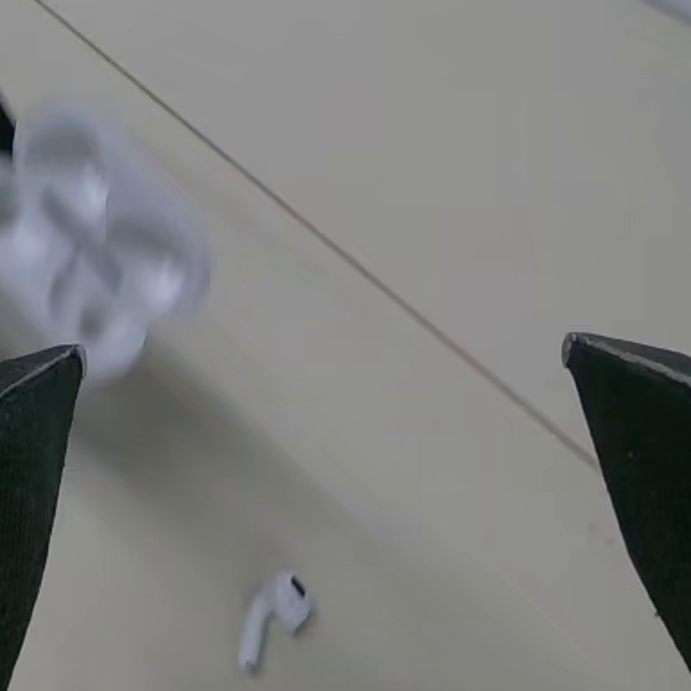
1. Edge to edge, how wide is the case? Roughly is fine.
Around 4 centimetres.
2. How far is the case from me, looking through this camera? Roughly is fine.
Around 15 centimetres.
